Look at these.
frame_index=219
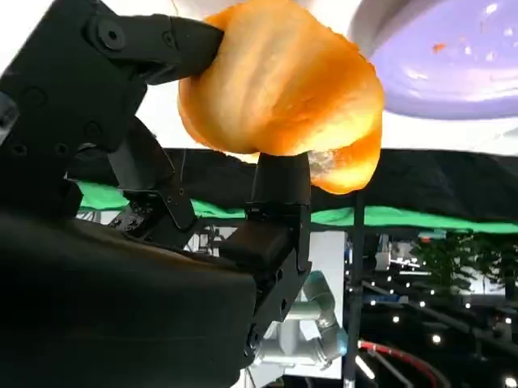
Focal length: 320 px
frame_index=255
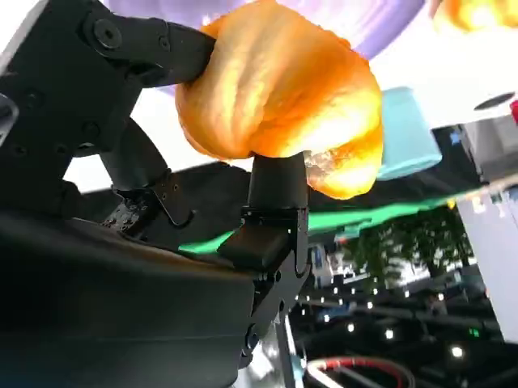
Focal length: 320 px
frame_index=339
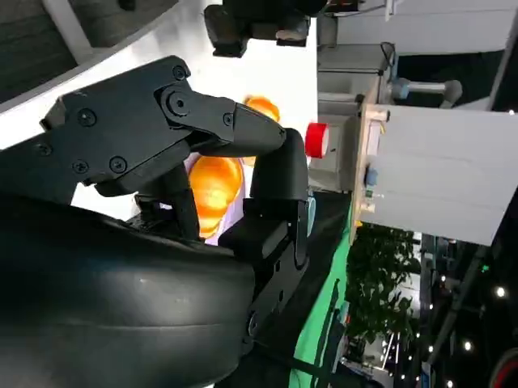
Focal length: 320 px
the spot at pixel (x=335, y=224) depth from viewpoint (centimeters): 111.1
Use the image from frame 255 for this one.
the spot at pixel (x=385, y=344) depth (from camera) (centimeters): 477.8
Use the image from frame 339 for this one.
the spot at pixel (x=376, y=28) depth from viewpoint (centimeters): 251.1
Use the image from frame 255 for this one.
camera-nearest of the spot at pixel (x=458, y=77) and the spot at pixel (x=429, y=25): spot at pixel (x=429, y=25)
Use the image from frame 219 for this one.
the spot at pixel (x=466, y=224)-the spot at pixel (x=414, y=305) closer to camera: spot at pixel (x=466, y=224)
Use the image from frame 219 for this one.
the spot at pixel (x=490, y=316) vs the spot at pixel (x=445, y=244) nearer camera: spot at pixel (x=445, y=244)
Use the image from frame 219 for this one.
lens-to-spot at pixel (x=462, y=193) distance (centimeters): 72.2
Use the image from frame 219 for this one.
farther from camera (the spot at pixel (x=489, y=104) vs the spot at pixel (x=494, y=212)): spot at pixel (x=494, y=212)
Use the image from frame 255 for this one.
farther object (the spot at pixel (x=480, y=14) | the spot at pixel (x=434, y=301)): spot at pixel (x=434, y=301)
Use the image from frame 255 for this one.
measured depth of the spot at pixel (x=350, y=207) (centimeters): 79.8
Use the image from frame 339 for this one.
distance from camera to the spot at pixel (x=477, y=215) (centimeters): 257.6
